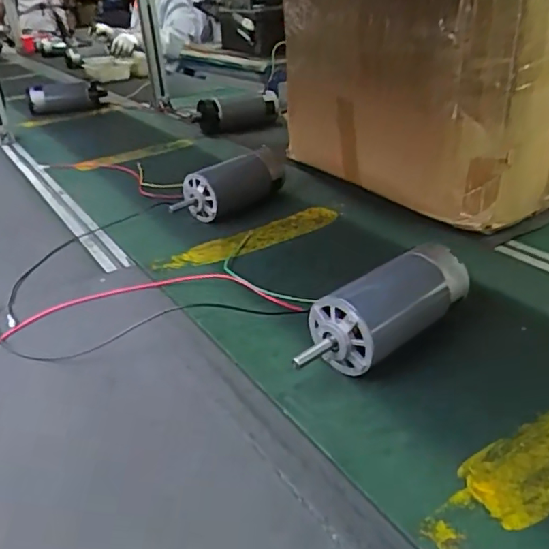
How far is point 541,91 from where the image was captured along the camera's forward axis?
709 millimetres

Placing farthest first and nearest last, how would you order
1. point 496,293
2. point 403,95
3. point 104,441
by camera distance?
point 403,95 > point 496,293 > point 104,441

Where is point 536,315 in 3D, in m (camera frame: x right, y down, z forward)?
(0.294, 0.046, 0.609)

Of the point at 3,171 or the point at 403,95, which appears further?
the point at 3,171

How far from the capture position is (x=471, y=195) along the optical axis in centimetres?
76.8

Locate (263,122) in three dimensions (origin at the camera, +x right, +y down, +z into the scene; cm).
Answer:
(-2.8, -40.7, 144.8)

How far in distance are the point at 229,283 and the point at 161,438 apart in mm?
242

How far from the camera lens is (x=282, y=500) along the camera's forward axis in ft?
1.34

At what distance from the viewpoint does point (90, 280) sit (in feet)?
2.35

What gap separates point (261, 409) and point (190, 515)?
112 mm

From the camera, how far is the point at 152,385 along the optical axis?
541 millimetres

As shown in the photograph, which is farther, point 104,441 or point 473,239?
point 473,239

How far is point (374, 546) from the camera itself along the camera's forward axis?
371 millimetres

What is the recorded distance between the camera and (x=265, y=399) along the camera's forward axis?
0.50 metres

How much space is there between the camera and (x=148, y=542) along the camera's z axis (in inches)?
15.44

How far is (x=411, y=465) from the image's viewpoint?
43.3 centimetres

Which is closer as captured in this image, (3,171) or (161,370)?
(161,370)

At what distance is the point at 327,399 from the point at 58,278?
1.408 ft

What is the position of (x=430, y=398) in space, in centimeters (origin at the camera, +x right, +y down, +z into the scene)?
(14.3, 11.3, 49.5)

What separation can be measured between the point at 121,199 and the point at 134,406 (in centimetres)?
61.6

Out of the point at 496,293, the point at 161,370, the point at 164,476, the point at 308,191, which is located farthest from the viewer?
the point at 308,191

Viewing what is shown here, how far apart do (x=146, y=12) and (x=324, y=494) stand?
4.891 feet

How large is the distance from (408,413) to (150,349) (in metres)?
0.27
